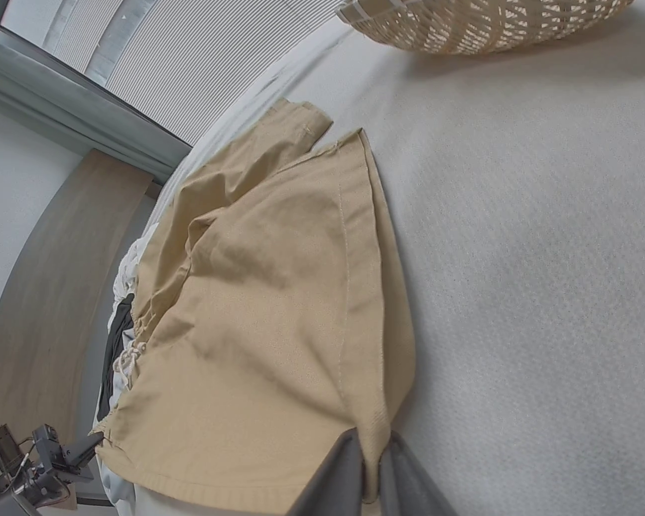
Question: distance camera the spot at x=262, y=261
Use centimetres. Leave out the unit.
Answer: 17.5

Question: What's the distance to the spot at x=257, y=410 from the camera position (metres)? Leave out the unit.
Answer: 0.134

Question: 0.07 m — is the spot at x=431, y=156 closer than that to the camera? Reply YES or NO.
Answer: NO.

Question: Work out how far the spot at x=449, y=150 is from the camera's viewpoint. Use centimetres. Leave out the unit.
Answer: 12.6

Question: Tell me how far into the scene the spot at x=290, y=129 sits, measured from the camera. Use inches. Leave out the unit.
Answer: 10.5

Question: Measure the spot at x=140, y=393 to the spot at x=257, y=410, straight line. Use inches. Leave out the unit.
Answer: 9.3

